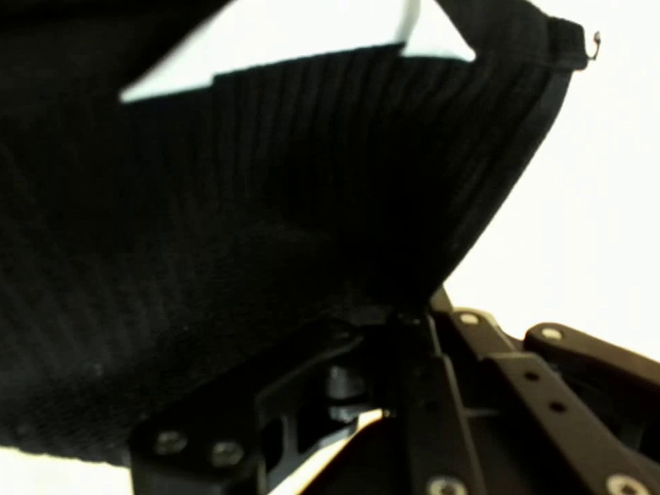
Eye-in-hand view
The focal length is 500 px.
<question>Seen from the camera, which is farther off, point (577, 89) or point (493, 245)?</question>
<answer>My answer is point (493, 245).</answer>
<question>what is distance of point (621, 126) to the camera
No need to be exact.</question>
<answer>0.21 m, roughly.</answer>
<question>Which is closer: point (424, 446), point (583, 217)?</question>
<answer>Point (424, 446) is in front.</answer>
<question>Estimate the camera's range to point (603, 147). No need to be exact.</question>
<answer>Roughly 0.22 m.</answer>
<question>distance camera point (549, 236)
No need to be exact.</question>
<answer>I'd estimate 0.24 m.</answer>
